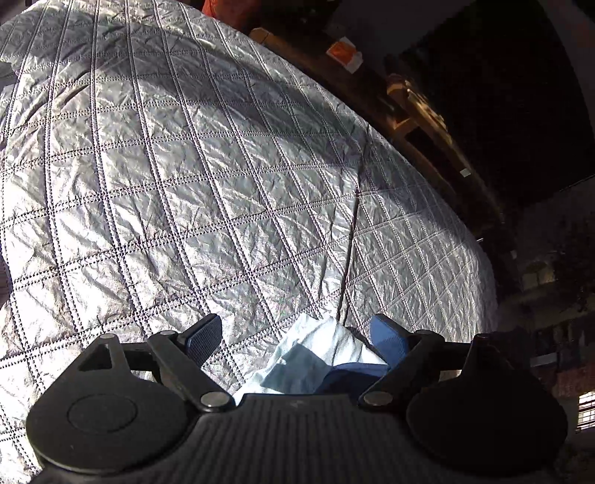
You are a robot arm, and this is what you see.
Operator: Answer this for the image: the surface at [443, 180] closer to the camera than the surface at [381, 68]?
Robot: no
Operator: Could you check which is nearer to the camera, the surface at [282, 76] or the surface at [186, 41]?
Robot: surface at [186, 41]
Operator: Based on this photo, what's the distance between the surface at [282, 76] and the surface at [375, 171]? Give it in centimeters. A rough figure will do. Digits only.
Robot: 21
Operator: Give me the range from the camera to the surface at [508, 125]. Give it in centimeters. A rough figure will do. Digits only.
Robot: 80
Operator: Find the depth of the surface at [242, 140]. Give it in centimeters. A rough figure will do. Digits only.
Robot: 28
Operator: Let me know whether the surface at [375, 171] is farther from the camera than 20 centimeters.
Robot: yes
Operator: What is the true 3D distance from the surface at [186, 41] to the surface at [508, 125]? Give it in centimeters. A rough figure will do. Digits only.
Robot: 118
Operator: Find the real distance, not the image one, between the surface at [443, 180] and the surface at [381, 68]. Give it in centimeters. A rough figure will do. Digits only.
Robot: 51
